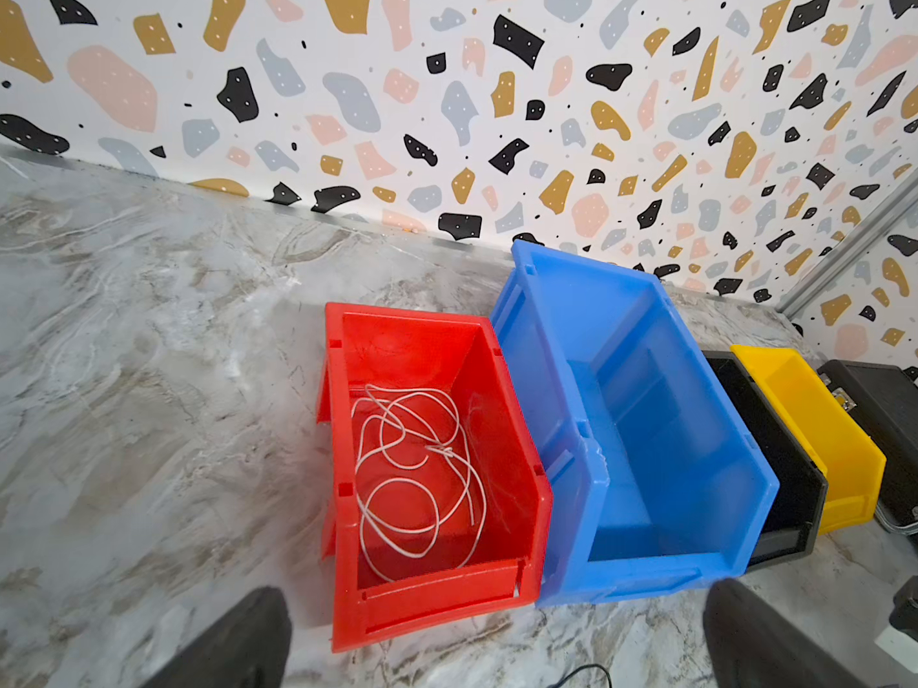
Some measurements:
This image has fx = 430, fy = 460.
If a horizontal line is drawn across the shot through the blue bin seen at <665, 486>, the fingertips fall below it.
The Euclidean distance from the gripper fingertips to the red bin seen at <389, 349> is 9.4 inches.
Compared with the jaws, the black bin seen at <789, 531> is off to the right.
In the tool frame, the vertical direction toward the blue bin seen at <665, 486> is down.
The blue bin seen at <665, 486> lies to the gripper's right.
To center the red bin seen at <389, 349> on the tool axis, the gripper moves 3.0 inches left and 1.9 inches down.
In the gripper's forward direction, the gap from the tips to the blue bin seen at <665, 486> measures 8.4 inches.
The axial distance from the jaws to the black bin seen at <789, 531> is 7.9 inches.
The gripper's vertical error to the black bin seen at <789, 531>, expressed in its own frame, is 7.8 inches down.
